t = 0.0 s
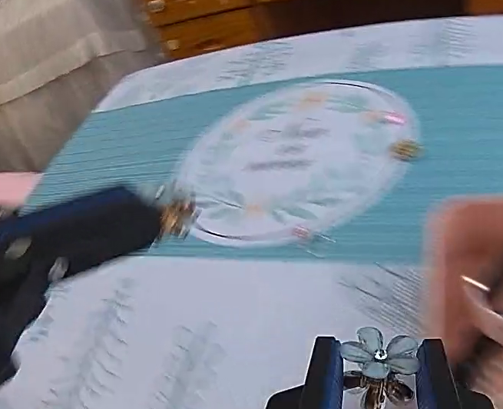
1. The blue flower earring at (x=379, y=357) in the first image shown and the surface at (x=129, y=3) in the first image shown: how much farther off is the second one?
around 117.3 cm
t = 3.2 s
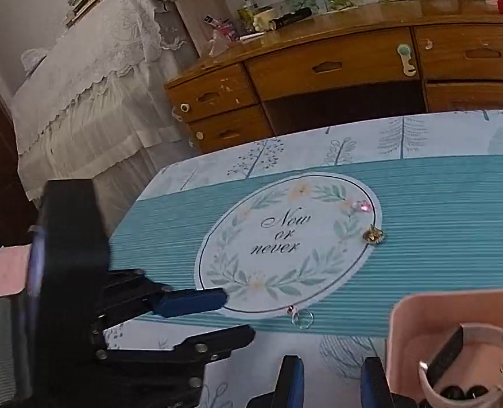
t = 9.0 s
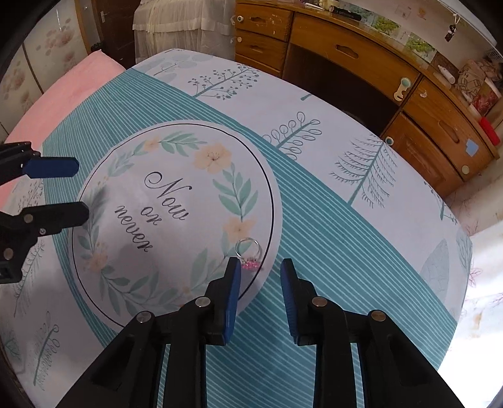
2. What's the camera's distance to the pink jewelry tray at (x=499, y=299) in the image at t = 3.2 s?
around 15.9 cm
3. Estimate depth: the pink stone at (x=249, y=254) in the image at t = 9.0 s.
around 13.0 cm
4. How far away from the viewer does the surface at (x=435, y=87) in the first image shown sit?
around 37.1 cm
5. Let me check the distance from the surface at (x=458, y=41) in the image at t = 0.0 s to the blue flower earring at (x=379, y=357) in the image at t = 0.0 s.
around 40.4 cm
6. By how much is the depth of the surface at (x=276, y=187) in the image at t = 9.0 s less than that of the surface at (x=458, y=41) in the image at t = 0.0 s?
26.6 cm
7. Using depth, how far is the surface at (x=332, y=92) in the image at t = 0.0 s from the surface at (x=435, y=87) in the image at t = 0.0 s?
around 9.6 cm
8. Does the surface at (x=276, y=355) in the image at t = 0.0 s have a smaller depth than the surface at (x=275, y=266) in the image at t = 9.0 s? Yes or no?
no
